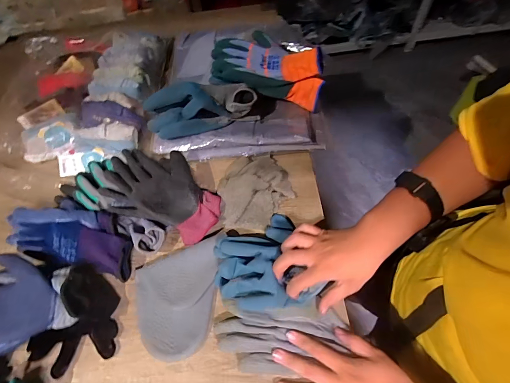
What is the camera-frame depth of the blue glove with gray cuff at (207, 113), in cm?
57.3
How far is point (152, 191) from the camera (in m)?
0.51
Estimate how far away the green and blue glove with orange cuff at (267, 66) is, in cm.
61.3
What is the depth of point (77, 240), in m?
0.47
